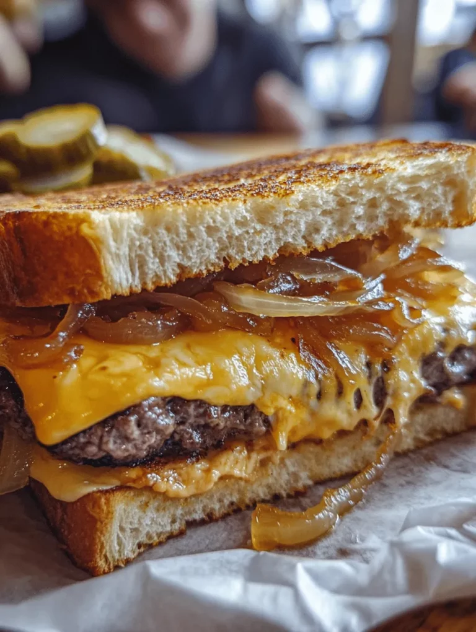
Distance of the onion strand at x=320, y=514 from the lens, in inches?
8
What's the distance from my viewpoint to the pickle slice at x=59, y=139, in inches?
12
